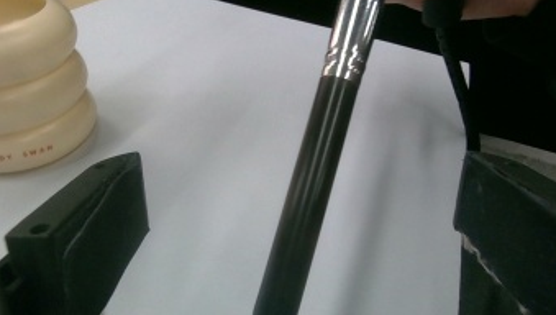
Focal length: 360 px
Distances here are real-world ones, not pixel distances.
spatial distance point (297, 143) to point (97, 56): 9.6 inches
sensor-to-point (176, 266) distance: 8.0 inches
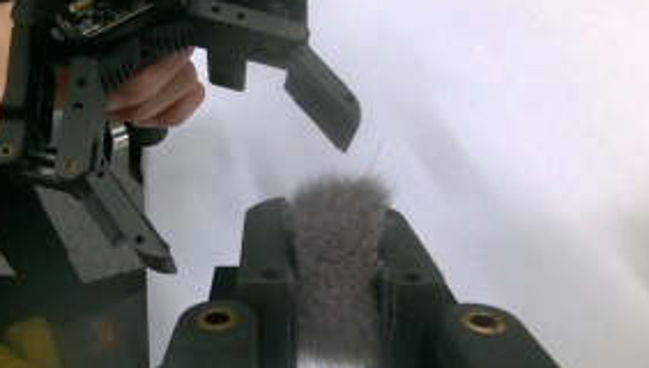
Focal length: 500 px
spatial distance point (360, 304) to point (590, 274): 8.5 inches
sensor-to-point (120, 302) distance: 16.7 inches
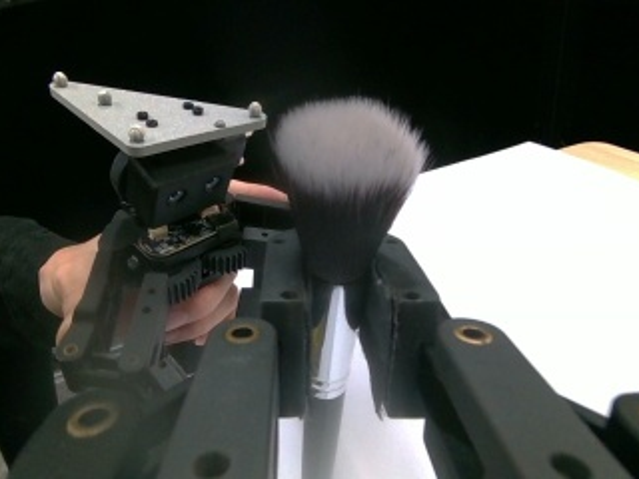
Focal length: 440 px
spatial distance point (198, 86) to point (510, 220): 37.6 inches
sensor-to-point (300, 26) distance: 45.1 inches
